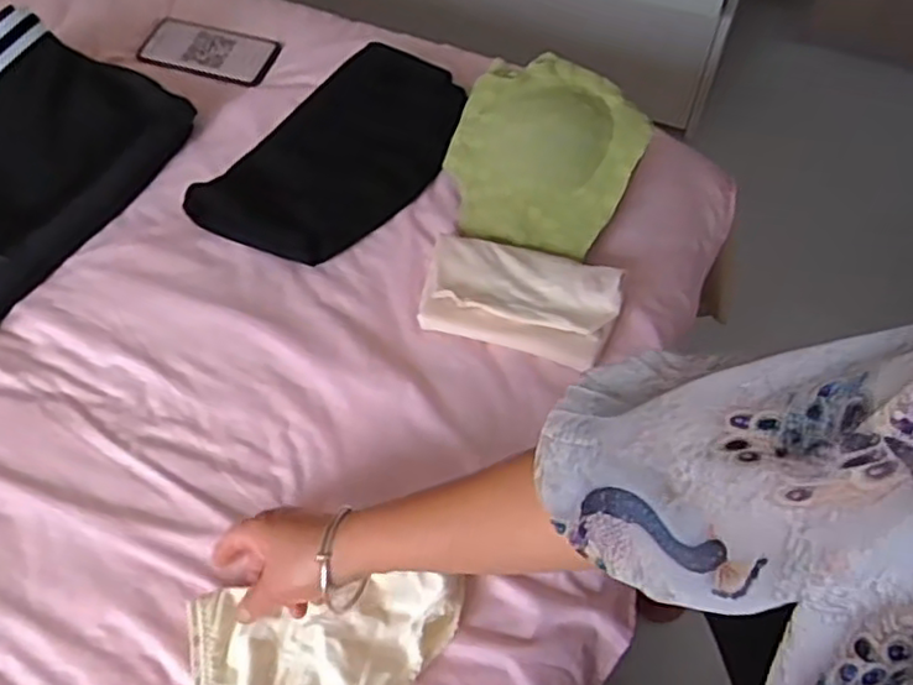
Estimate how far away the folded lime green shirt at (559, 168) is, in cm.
80.1
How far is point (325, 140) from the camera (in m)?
0.779
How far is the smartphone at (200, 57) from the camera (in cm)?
95.2
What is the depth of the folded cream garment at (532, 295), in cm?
74.0
